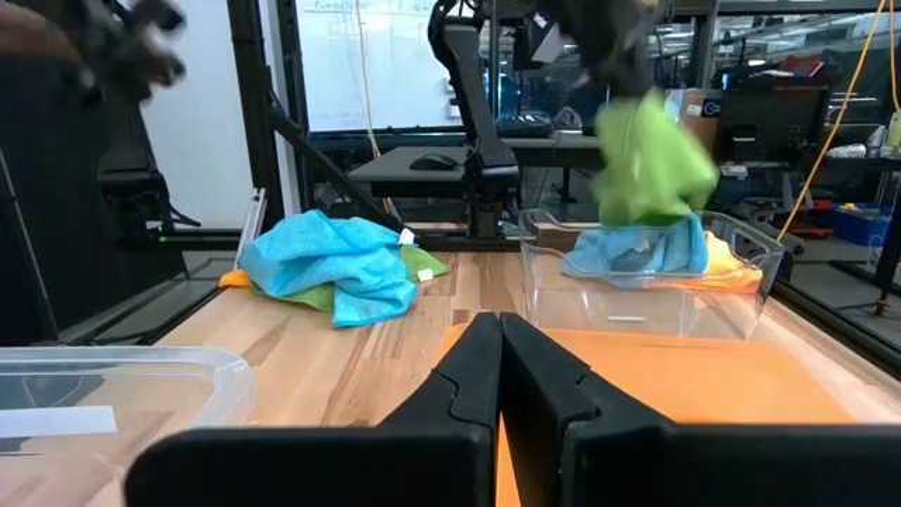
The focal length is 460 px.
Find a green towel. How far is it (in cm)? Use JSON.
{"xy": [317, 296], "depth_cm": 54.6}
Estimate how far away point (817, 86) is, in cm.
209.4
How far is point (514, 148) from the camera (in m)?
1.088
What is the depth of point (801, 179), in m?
2.318
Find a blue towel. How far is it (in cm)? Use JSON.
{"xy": [317, 251], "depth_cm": 53.1}
